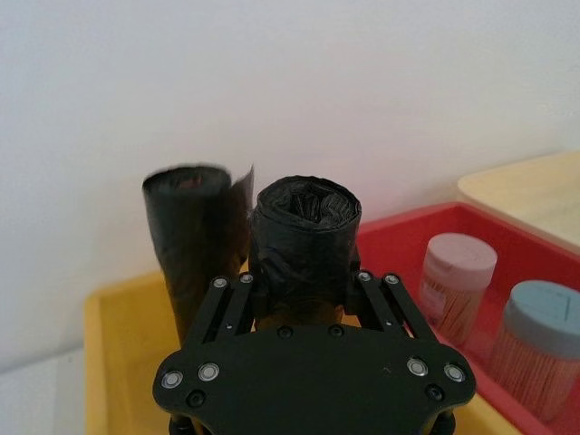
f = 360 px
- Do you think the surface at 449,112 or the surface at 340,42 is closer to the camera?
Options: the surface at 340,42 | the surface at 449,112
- the surface at 340,42
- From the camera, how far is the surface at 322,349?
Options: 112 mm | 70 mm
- 112 mm
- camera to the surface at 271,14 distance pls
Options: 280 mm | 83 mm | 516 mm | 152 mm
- 280 mm
